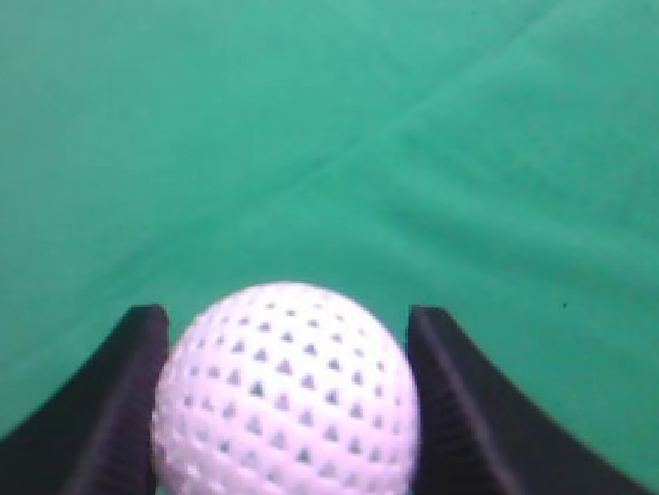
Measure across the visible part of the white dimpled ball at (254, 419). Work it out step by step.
True size ~ 3.5 cm
Edge pixels: (154, 419), (417, 419)
Size in pixels = 417 - 154 = 263 px
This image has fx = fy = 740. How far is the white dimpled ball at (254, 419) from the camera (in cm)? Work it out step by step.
Distance from the camera = focal length * true size / size in pixels = 740 * 3.5 / 263 = 9.8 cm
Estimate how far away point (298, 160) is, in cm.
31.3
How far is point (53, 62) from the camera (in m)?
0.321
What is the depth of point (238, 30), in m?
0.315
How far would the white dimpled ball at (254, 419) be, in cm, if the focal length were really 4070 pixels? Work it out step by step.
Distance from the camera = focal length * true size / size in pixels = 4070 * 3.5 / 263 = 54.2 cm
